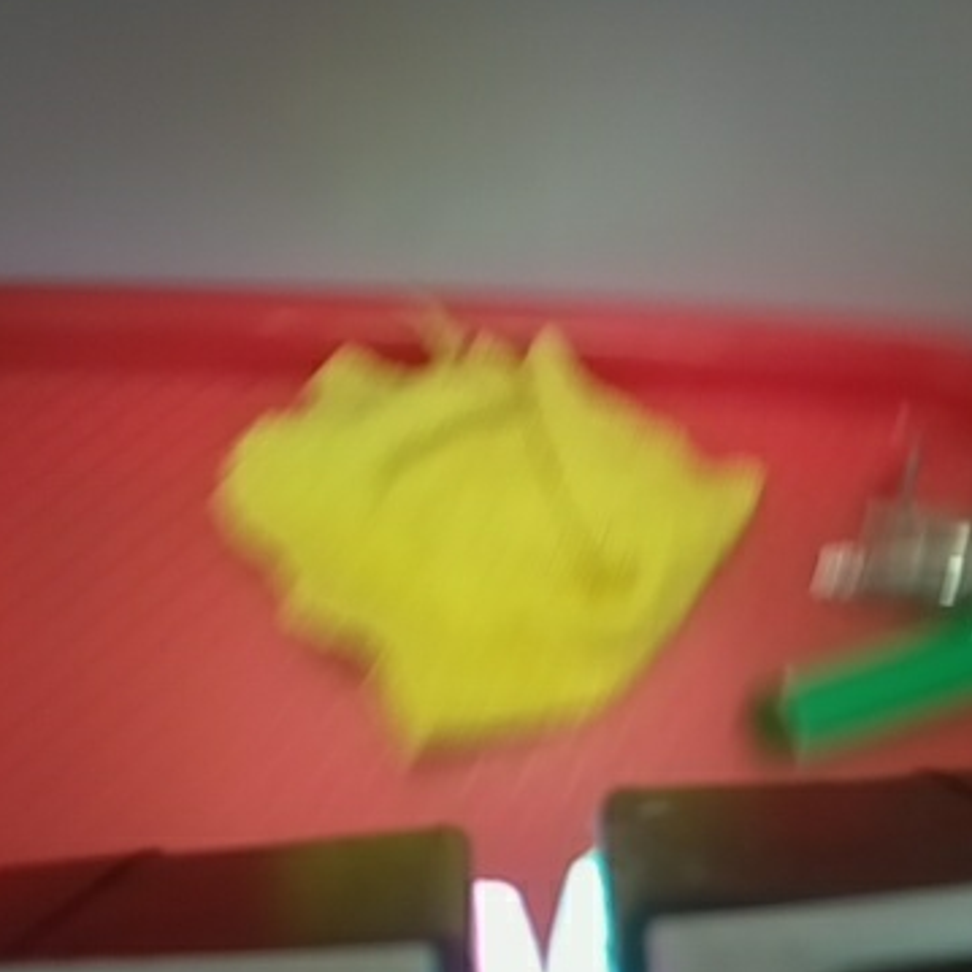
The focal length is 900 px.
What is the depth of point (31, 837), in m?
0.225
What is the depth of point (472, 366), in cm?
25.3
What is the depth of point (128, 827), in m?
0.225
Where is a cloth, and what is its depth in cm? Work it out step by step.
Pixel: (488, 526)
Endpoints: (333, 357), (643, 667)
Span in pixels = sqrt((643 - 333)^2 + (667 - 357)^2) = 438 px
Real span ≈ 12.4 cm
Depth = focal length * real span / span in pixels = 900 * 12.4 / 438 = 25.5 cm
